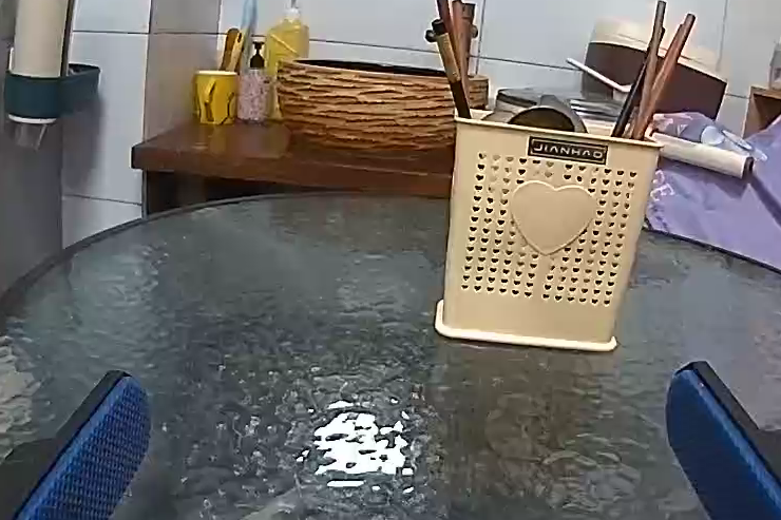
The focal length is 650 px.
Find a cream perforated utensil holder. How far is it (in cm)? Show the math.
Location: (540, 233)
Endpoints: (449, 227), (635, 248)
Size in the image = √((635 - 449)² + (248 - 227)²) = 187 px
True size ≈ 12.9 cm
Depth = focal length × true size / size in the image = 650 × 12.9 / 187 = 44.8 cm
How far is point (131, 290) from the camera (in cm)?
46.0
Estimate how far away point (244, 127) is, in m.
1.244
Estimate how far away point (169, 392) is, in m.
0.335
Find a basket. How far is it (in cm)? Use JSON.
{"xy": [368, 106], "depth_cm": 101.0}
